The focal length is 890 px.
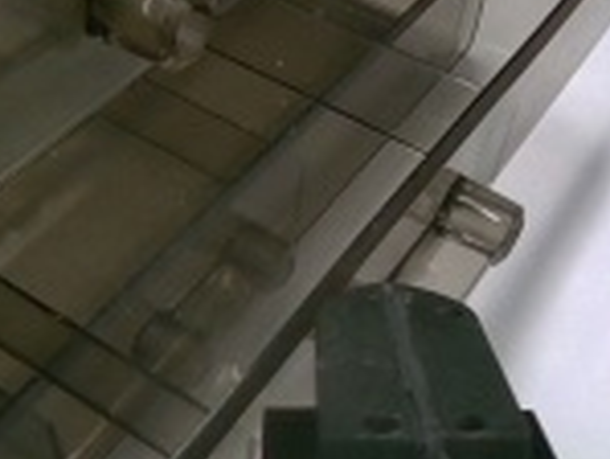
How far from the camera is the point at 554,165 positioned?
215 mm

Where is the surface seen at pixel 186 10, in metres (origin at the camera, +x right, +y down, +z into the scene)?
(-0.012, -0.023, 0.095)

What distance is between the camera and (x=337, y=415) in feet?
0.266

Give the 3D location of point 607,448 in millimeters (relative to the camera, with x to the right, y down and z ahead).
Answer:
(58, 42, 166)

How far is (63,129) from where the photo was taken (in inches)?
4.08

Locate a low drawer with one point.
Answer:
[51,252]

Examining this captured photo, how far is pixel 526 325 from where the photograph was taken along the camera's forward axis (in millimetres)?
183

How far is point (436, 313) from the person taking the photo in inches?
4.12

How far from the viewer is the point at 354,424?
7.9 centimetres

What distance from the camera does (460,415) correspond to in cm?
8.0

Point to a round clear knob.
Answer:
(481, 215)

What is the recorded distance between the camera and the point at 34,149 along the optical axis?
10.1cm
